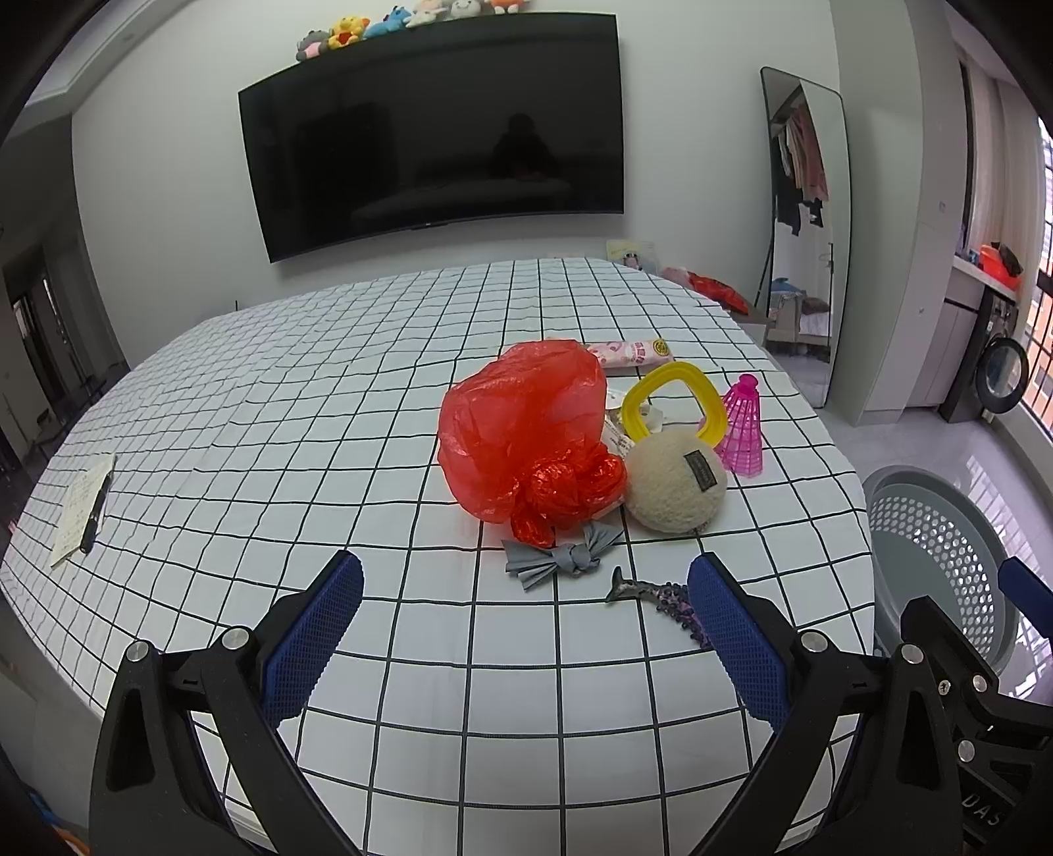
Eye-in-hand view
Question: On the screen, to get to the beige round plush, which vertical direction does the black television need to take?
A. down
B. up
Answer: A

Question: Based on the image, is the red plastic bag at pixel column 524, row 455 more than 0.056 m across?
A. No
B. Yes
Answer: B

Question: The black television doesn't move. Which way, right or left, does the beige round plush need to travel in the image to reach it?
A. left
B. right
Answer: A

